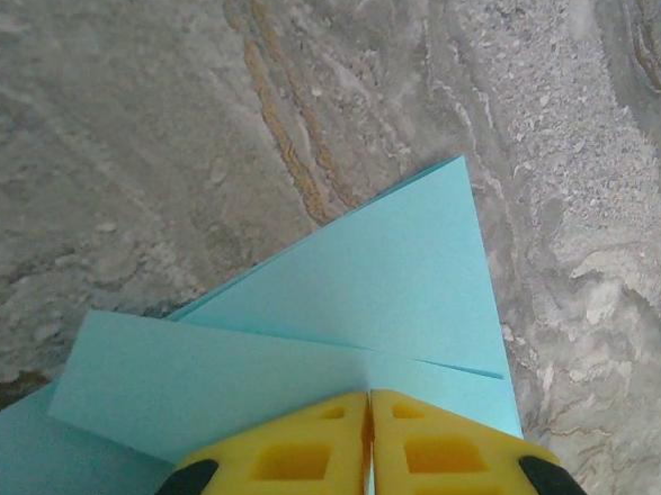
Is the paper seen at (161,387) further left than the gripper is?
yes
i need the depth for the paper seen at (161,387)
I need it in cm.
around 6.4 cm
